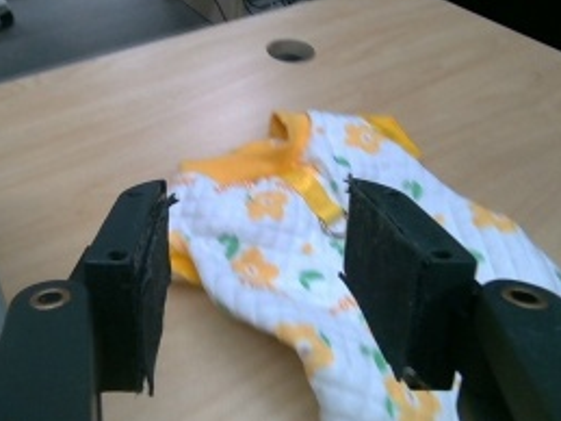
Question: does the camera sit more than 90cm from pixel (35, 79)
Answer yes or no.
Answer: No

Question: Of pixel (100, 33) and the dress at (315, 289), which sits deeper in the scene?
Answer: pixel (100, 33)

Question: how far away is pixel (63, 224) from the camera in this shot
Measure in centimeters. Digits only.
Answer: 29.0

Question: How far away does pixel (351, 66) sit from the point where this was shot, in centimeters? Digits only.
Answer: 47.0

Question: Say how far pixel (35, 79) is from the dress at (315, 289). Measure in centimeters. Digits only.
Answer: 32.1

